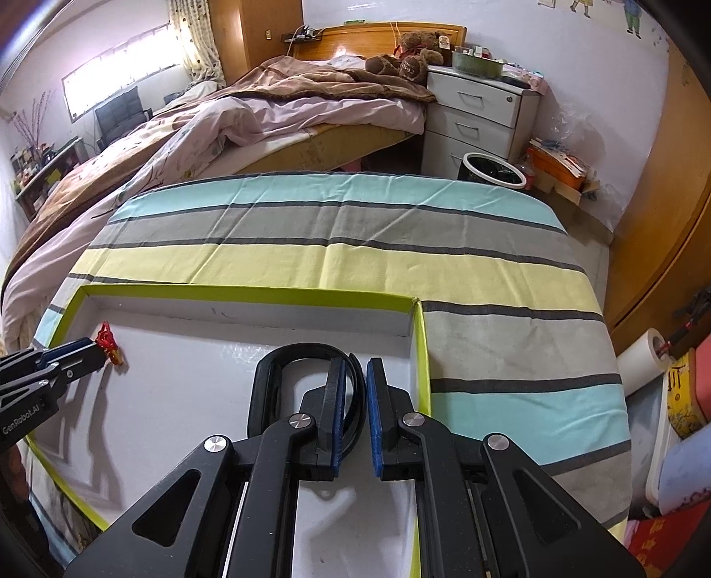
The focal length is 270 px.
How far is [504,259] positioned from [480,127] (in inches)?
37.68

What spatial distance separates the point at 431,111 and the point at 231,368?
1172 millimetres

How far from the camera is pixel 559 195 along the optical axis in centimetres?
90.6

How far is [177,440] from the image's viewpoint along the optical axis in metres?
0.113

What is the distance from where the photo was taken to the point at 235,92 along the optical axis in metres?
0.592

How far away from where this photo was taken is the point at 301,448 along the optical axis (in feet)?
0.213

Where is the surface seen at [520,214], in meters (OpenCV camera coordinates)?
(0.162, -0.082, 0.220)

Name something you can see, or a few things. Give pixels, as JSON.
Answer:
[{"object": "black band", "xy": [285, 369]}]

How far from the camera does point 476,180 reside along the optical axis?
0.756 meters

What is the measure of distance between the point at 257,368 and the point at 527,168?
1.250 meters

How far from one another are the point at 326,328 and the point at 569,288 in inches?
7.39

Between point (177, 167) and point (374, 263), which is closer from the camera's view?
point (374, 263)

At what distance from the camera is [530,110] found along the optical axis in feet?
2.423

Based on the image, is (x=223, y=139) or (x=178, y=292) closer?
(x=178, y=292)

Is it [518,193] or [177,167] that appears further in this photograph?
[177,167]

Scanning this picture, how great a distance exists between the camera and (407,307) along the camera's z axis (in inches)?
5.17

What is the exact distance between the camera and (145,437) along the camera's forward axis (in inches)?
4.39

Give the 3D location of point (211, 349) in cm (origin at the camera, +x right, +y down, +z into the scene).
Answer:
(-8.6, 3.1, 14.8)
